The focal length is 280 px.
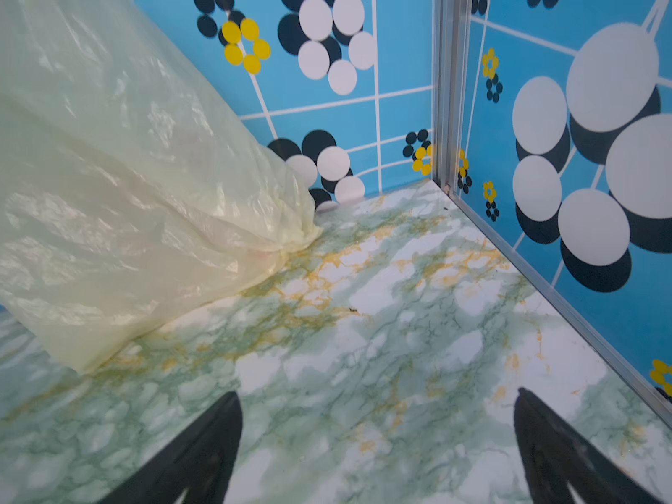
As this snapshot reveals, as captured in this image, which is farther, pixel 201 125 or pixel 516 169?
pixel 516 169

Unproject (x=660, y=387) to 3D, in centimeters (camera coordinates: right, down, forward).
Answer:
(30.2, 12.0, 22.3)

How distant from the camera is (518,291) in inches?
11.15

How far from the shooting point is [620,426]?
18.7 cm

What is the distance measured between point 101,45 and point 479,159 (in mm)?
441

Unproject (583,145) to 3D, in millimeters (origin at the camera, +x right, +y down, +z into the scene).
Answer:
(246, -100, 245)

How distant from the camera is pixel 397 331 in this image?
289mm

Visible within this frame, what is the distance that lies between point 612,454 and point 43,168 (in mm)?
524

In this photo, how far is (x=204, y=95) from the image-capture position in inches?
11.74

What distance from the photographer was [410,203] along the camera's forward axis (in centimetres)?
43.1

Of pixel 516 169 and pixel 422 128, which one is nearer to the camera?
pixel 516 169

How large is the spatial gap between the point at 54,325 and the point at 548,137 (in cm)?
53.2

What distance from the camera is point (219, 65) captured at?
0.371 metres

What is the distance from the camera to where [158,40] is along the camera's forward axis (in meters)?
0.286

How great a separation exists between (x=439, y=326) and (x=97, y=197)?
0.368 meters

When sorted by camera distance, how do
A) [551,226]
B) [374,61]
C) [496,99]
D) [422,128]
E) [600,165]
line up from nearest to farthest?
[600,165]
[551,226]
[496,99]
[374,61]
[422,128]

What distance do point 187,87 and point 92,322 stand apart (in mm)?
236

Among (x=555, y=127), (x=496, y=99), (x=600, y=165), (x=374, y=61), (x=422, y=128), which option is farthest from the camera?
(x=422, y=128)

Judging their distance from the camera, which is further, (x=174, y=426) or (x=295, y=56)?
(x=295, y=56)

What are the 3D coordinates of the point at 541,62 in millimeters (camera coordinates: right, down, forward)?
(217, -189, 265)

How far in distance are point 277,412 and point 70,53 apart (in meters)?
0.323

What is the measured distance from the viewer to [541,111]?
28.1cm

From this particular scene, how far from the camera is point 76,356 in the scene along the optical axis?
32.3 cm
